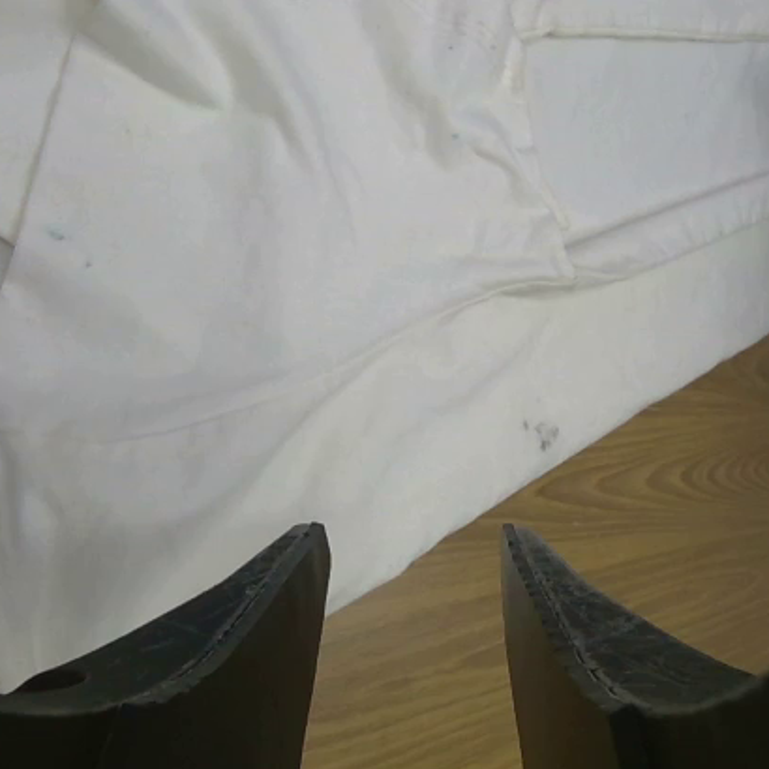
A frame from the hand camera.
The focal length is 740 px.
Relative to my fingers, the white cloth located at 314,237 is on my left.
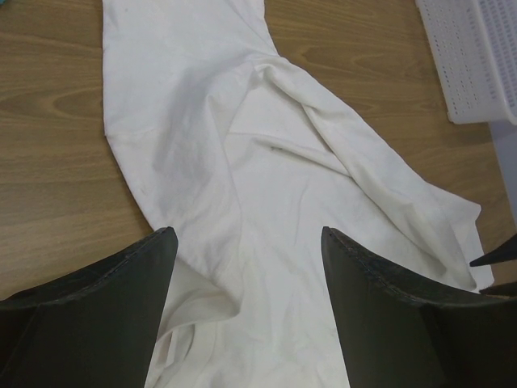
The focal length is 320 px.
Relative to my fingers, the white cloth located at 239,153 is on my left.
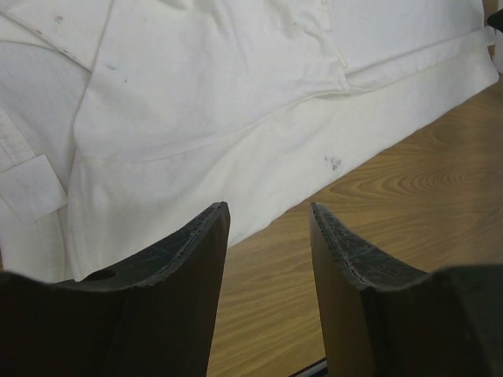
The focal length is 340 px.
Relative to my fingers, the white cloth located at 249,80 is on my left.
